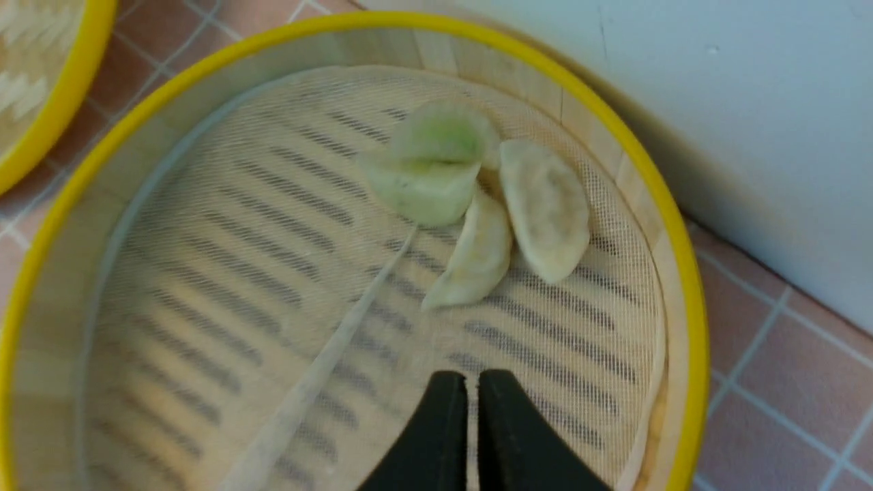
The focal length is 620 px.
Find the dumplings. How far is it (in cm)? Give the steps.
Position in the image: (477, 259)
Opposite edges: (455, 305), (503, 206)
Span in the image = sqrt((503 - 455)**2 + (305 - 206)**2) = 110 px
Real span ~ 4.6 cm
Distance from the camera = focal length * real span / span in the image = 620 * 4.6 / 110 = 25.9 cm
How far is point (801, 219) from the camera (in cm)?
22.9
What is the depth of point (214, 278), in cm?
27.3
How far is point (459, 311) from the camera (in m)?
0.255
